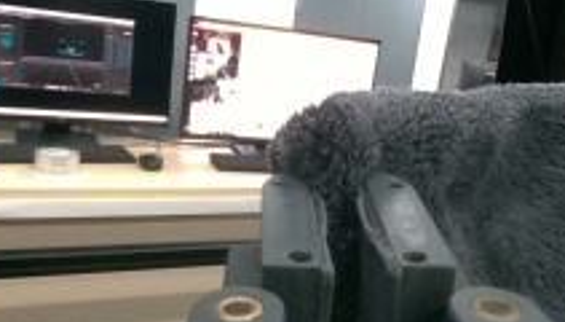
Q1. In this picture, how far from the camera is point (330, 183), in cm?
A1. Its depth is about 10.9 centimetres.

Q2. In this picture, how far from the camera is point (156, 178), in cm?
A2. Its depth is about 145.2 centimetres.

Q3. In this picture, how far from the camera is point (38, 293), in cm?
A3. Its depth is about 130.9 centimetres.

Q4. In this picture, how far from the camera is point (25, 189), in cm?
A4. Its depth is about 122.9 centimetres.

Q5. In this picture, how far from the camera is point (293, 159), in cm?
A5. Its depth is about 11.0 centimetres.

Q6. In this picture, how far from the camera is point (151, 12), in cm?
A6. Its depth is about 164.8 centimetres.

